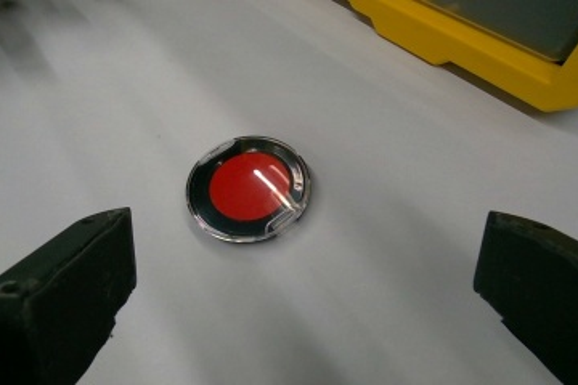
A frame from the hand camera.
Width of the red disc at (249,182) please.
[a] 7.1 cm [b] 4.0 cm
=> b
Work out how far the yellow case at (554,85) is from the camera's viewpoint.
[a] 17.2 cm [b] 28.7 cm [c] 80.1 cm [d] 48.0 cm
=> a
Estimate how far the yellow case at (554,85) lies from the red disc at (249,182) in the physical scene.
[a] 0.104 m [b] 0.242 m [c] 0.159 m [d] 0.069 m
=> c
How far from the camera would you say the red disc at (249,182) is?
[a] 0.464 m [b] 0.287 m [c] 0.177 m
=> c
